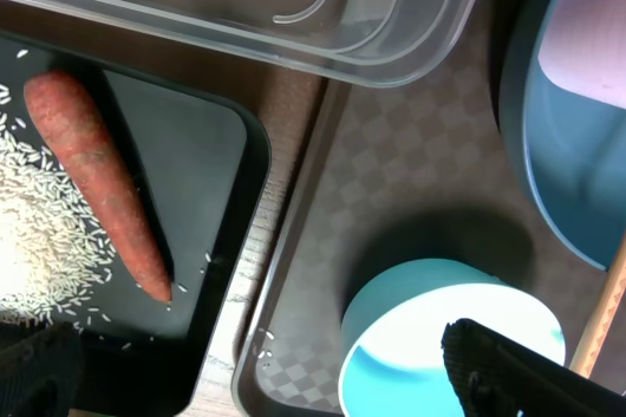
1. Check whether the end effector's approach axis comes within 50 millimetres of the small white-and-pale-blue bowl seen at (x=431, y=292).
no
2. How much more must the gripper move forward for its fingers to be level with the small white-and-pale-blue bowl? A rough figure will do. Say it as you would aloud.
seventy-four millimetres
